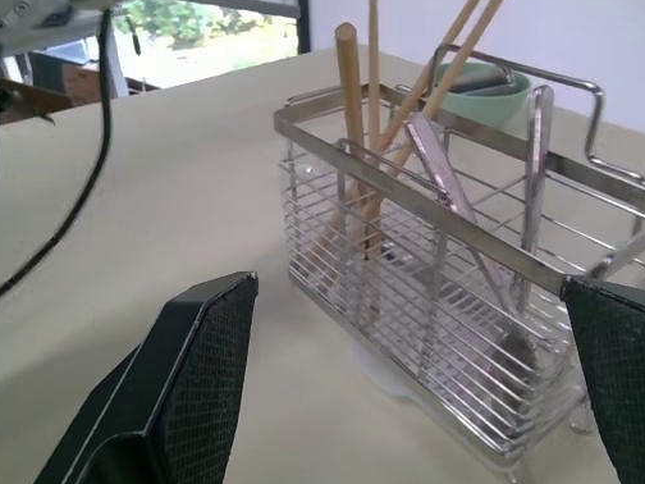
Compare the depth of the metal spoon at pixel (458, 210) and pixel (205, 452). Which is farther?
metal spoon at pixel (458, 210)

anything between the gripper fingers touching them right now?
no clear grip on anything

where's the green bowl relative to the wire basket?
behind it

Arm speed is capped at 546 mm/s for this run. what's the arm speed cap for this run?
546 mm/s

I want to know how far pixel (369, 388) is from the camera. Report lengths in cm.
30.8

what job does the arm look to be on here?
probably handling utensils at a drying rack

